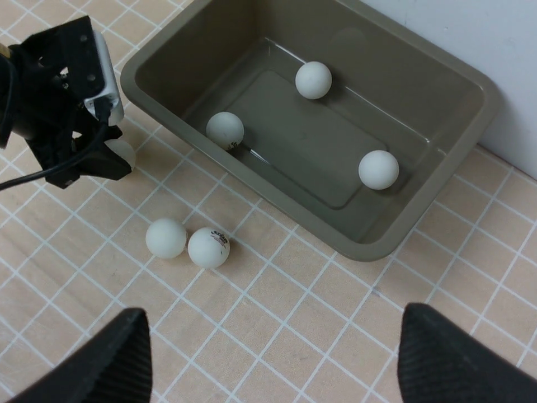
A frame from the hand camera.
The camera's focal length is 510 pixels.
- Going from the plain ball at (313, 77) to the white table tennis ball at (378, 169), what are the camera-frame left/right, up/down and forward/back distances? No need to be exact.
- right by 0.06 m, down by 0.10 m and back by 0.04 m
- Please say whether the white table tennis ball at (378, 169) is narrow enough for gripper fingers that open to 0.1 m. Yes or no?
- yes
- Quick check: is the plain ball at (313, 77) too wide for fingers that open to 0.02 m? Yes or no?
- yes
